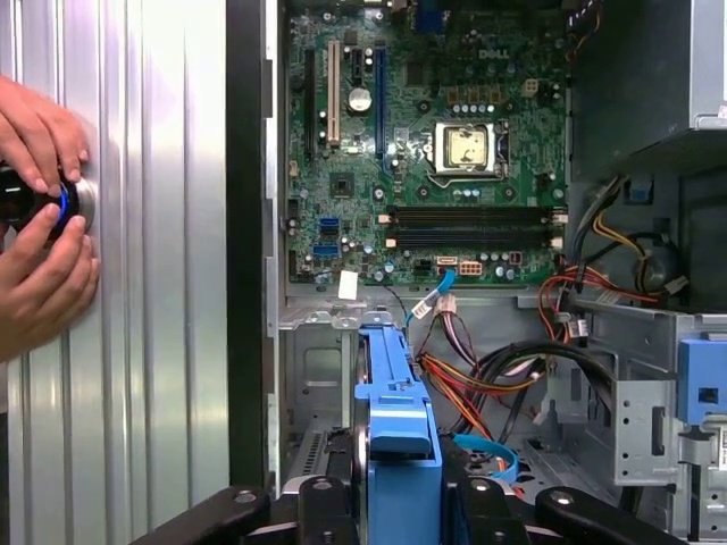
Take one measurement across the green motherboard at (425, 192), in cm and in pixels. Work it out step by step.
Physical size ≈ 22.3 cm
Endpoints: (424, 283), (428, 30)
Size in the image = √((428 - 424)² + (283 - 30)²) = 253 px
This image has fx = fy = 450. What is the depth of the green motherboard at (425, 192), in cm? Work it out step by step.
Distance from the camera = focal length × physical size / size in the image = 450 × 22.3 / 253 = 39.7 cm
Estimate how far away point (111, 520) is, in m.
0.42
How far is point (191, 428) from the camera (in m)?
0.42
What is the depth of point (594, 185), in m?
0.40
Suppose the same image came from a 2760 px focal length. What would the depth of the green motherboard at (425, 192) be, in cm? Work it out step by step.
Distance from the camera = focal length × physical size / size in the image = 2760 × 22.3 / 253 = 243.3 cm
